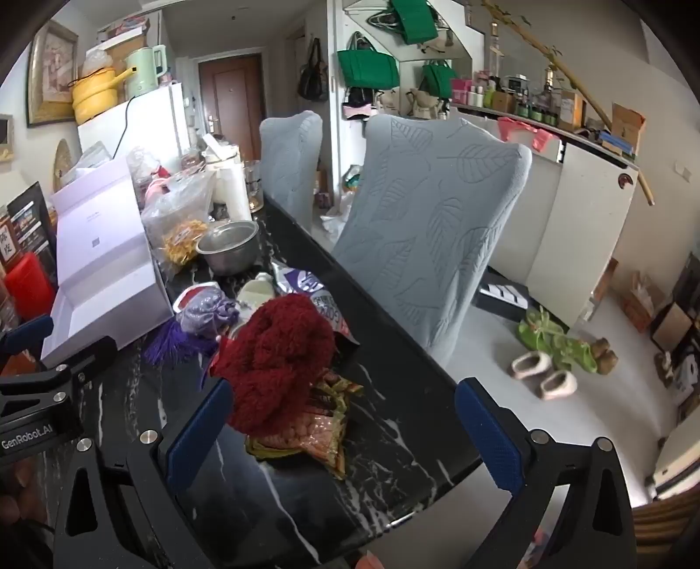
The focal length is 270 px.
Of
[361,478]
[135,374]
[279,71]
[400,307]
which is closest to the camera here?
[361,478]

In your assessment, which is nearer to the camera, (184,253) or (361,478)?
(361,478)

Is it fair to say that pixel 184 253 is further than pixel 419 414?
Yes

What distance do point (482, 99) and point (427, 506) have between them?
175.7cm

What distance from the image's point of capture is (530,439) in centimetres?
6.0

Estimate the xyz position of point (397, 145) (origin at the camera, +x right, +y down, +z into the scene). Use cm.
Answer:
(12.4, -35.5, 54.6)

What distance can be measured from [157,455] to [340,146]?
7.189 ft

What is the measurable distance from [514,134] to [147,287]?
1.454 metres

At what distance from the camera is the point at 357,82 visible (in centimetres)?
140.3

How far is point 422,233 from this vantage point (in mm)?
512

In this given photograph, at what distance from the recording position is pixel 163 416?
205 millimetres

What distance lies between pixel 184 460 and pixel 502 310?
149.0cm

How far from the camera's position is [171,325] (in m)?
0.285

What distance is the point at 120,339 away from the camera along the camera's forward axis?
261mm

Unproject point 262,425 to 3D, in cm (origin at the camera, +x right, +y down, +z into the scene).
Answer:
(-5.1, 7.9, 15.1)

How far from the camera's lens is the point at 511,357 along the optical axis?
1.090 m

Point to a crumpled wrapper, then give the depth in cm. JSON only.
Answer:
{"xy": [306, 433], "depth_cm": 17.1}

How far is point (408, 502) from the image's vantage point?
15.5 centimetres

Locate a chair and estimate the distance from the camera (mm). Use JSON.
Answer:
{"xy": [429, 228], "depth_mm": 498}
